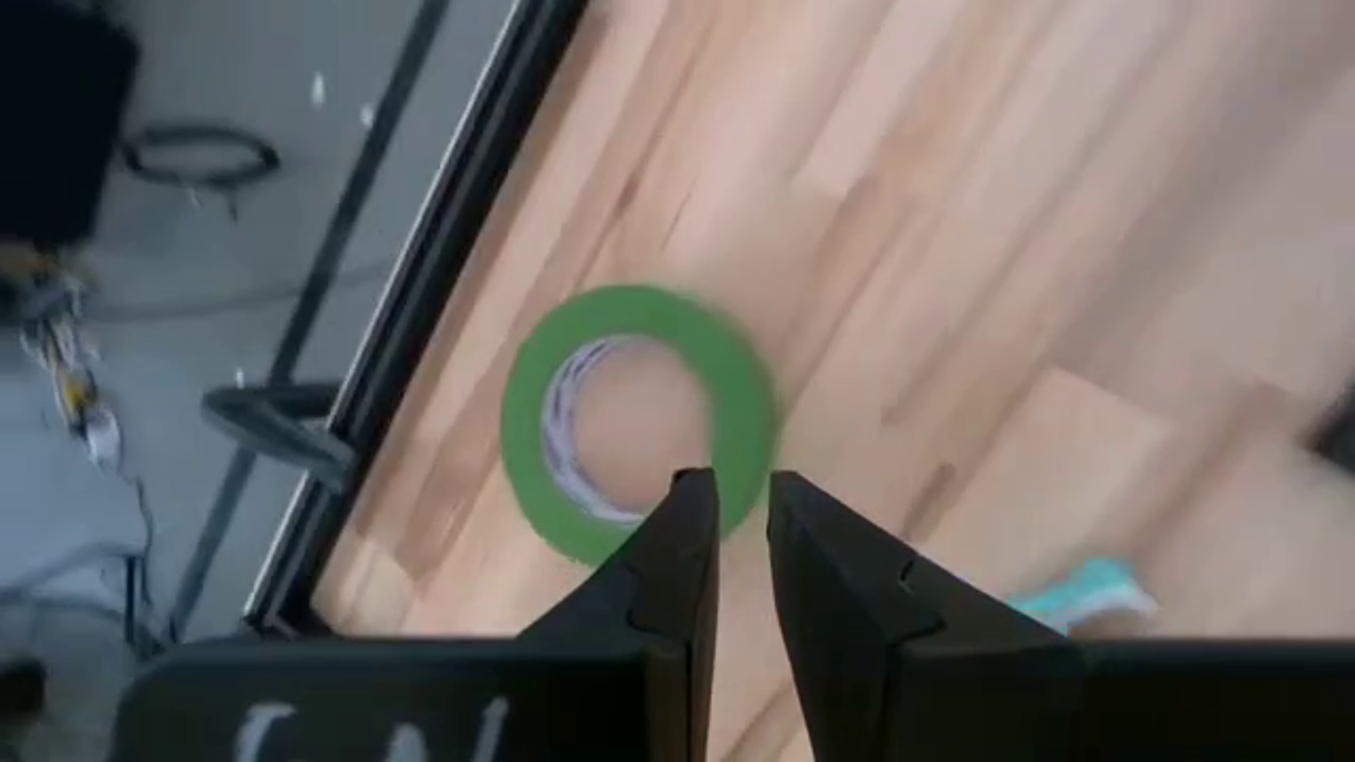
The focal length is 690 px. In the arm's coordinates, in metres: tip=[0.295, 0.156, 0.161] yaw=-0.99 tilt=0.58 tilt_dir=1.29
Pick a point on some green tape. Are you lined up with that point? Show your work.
Green tape: at (634, 420)
Going straight down, the gripper lands at: (885, 468)
Gap right in the picture ≈ -0.110 m
Gap up in the picture ≈ 0.021 m
Picture right, in the arm's axes = (cos(yaw), sin(yaw)) = (cos(-0.99), sin(-0.99)) = (0.549, -0.836)
Picture up, in the arm's axes = (-sin(yaw), cos(yaw)) = (0.836, 0.549)
Move = gap right · picture right + gap up · picture up = -0.110 · (0.549, -0.836) + 0.021 · (0.836, 0.549) = (-0.043, 0.103) m
Goal = tip + move = (0.295, 0.156) + (-0.043, 0.103) = (0.252, 0.259) m
Length of the move = √((-0.043)² + 0.103²) = 0.112 m
Lined up (within 0.02 m)? 0.112 ≥ 0.02, so no
